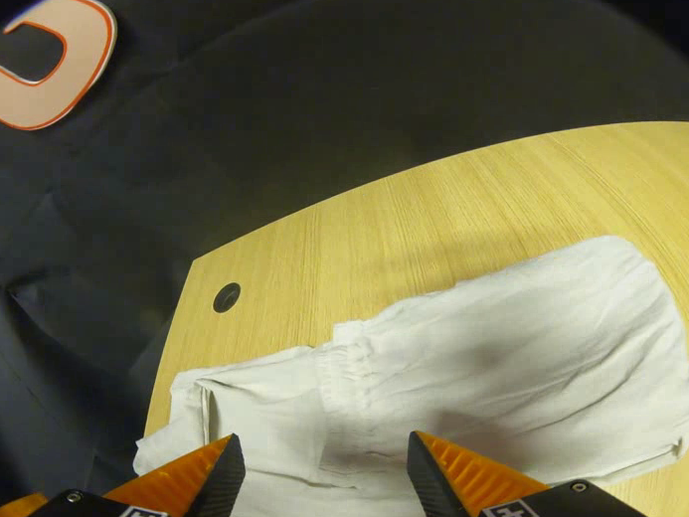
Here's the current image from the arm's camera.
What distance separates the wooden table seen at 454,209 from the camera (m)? 0.373 m or so.
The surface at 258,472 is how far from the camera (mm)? About 216 mm.
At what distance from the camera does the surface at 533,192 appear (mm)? The camera is 333 mm from the surface at 533,192.
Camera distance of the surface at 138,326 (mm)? Close to 634 mm.
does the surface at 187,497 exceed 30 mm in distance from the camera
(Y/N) Y
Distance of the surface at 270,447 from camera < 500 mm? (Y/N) Y
